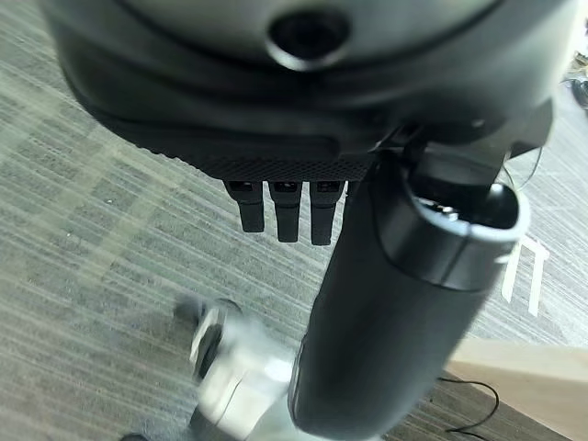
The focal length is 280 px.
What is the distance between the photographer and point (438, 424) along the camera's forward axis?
74.8cm

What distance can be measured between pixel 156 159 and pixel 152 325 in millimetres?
360

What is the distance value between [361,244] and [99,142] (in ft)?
2.380

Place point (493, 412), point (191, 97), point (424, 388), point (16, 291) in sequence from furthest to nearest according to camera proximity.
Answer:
point (493, 412) → point (16, 291) → point (424, 388) → point (191, 97)

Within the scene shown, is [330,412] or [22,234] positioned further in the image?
[22,234]

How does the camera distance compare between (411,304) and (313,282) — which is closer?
(411,304)

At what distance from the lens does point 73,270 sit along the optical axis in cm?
54.6

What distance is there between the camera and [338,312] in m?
0.078

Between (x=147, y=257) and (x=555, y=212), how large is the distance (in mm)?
1418

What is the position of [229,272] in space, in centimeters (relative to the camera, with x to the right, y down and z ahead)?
(-17.9, 9.4, 63.9)

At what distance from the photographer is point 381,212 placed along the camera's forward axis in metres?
0.065

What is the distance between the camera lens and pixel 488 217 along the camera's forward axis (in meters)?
0.064

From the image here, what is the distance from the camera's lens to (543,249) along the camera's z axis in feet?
3.385

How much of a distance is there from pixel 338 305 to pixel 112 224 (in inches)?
25.65

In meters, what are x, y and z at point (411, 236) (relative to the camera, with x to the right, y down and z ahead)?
(0.023, 0.001, 0.062)

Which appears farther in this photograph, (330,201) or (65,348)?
(65,348)

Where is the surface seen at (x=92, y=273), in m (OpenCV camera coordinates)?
(-0.427, 0.083, 0.556)

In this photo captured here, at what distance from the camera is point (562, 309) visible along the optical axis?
101.5 cm

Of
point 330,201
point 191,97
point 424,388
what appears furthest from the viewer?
point 330,201

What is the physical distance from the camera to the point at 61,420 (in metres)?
0.502

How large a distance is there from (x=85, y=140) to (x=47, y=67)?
0.182m

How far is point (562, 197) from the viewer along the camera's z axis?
3.708 feet

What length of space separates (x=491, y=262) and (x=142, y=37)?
80 mm
